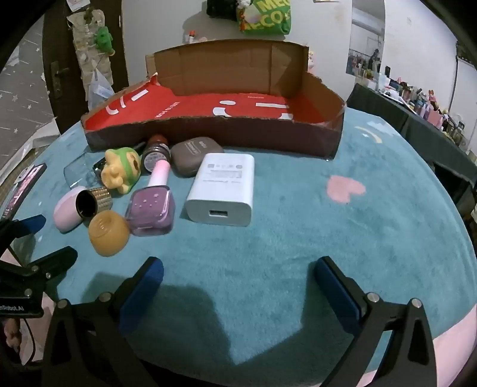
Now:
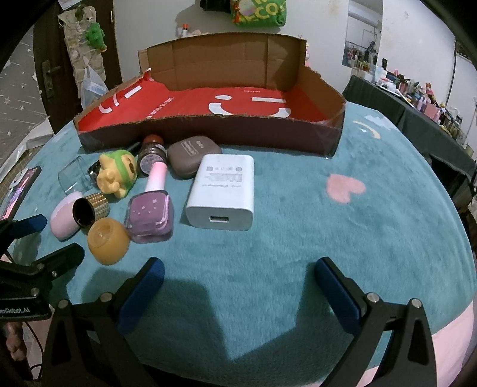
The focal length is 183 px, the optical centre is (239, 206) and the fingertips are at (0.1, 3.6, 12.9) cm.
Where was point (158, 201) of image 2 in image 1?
[160, 196]
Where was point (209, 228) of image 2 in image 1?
[208, 223]
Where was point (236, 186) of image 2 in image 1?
[236, 182]
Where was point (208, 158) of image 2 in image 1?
[209, 157]
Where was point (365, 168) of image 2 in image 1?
[366, 172]
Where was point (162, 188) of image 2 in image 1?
[164, 184]
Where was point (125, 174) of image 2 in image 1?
[129, 170]
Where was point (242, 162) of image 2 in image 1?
[243, 160]
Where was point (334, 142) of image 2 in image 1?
[334, 144]
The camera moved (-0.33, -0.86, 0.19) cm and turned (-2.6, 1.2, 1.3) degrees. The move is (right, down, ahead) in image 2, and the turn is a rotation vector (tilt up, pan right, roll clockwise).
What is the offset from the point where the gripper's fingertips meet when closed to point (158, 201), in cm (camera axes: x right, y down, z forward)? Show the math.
Same point in image 1: (160, 196)
Lens distortion: small
Without the rotation = (160, 196) rotated by (2.6, -1.2, -1.3) degrees = (155, 189)
Shift in y = 189 − 201 = -12 px
Pixels from centre = 189 − 206 = -17 px
Depth = (focal length × move down − pixels from centre × move ahead) ÷ shift = (183 × (-0.86) − (-17) × 0.19) ÷ (-12) = (-157.38 − (-3.23)) ÷ (-12) = -154.15 ÷ (-12) = 12.8 cm
Right of the camera ≈ -6.0 cm
Down from the camera ≈ -0.4 cm
Offset = (right, down, depth) − fingertips = (-6.0, -0.4, 12.8) − (0.1, 3.6, 12.9) = (-6.1, -4.0, -0.1) cm
Is that point where the fingertips would close? no
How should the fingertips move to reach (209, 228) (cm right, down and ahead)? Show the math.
Same point in image 1: (208, 223)
Lens distortion: small
Without the rotation = (208, 223) rotated by (2.6, -1.2, -1.3) degrees = (204, 215)
Shift in y = 215 − 228 = -13 px
Pixels from centre = 215 − 206 = 9 px
Depth = (focal length × move down − pixels from centre × move ahead) ÷ shift = (183 × (-0.86) − 9 × 0.19) ÷ (-13) = (-157.38 − 1.71) ÷ (-13) = -159.09 ÷ (-13) = 12.2 cm
Right of the camera = (x − centre x) × depth ÷ focal length = (209 − 239) × 12.2 ÷ 183 = -2.0 cm
Down from the camera = (y − centre y) × depth ÷ focal length = (228 − 206) × 12.2 ÷ 183 = 1.5 cm
Offset = (right, down, depth) − fingertips = (-2.0, 1.5, 12.2) − (0.1, 3.6, 12.9) = (-2.1, -2.1, -0.7) cm
Is that point where the fingertips would close? no
